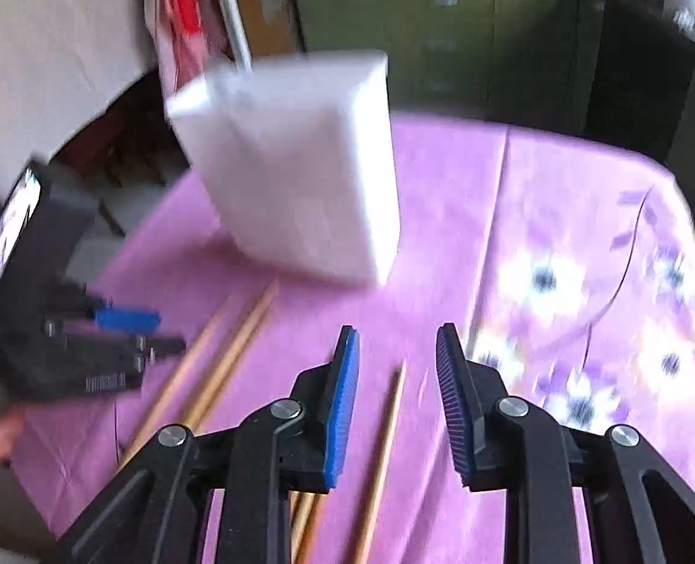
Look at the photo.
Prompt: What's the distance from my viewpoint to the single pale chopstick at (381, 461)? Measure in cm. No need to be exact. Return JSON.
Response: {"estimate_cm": 21}

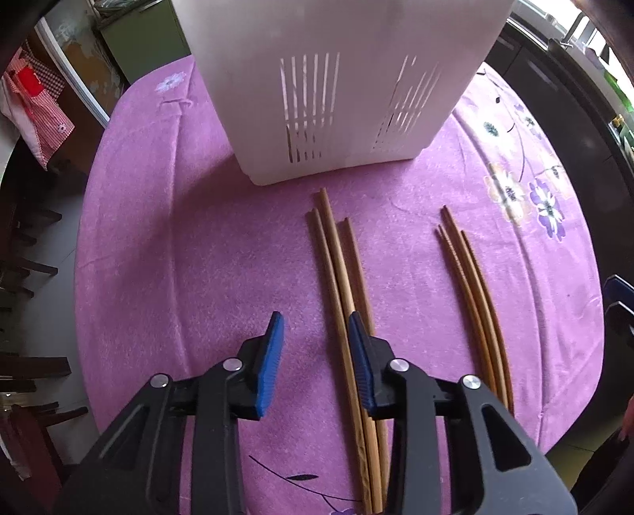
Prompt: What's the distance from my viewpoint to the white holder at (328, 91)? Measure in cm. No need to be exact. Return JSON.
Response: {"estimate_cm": 9}

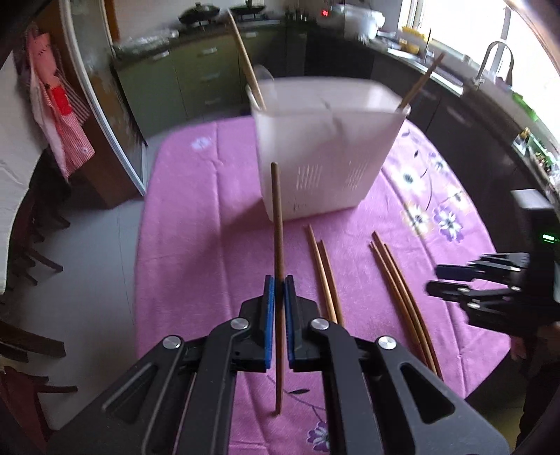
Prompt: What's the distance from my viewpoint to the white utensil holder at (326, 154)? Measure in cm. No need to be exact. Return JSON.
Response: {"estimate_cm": 19}

